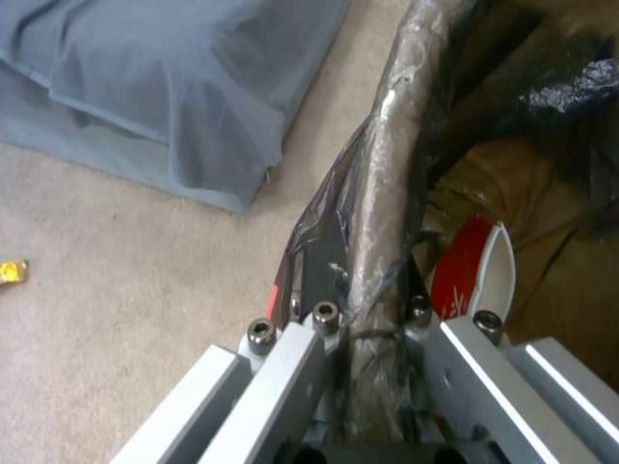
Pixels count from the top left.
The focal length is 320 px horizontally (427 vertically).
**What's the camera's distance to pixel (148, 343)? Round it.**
About 0.53 m.

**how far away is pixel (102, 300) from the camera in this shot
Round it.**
The depth is 0.59 m.

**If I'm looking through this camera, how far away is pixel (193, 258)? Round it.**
Somewhere near 0.60 m.

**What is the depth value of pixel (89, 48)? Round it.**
Pixel (89, 48) sits about 0.41 m away.

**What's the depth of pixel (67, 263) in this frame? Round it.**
Roughly 0.65 m.

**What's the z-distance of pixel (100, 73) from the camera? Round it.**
I'd estimate 0.41 m.

